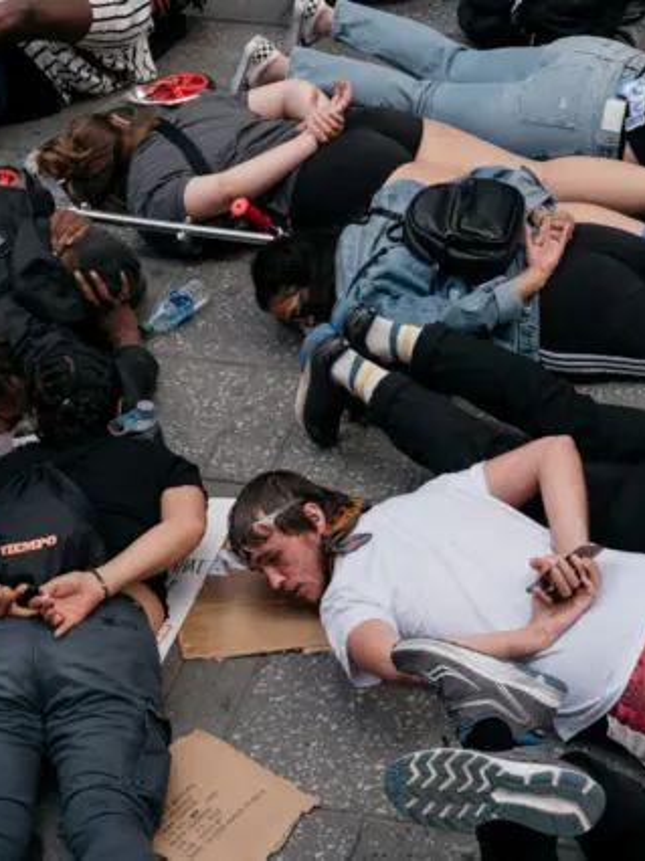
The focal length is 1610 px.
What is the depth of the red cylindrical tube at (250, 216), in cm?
490.6
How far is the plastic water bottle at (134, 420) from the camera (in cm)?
427.7
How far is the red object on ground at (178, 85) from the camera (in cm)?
547.3
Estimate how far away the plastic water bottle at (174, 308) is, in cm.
484.8
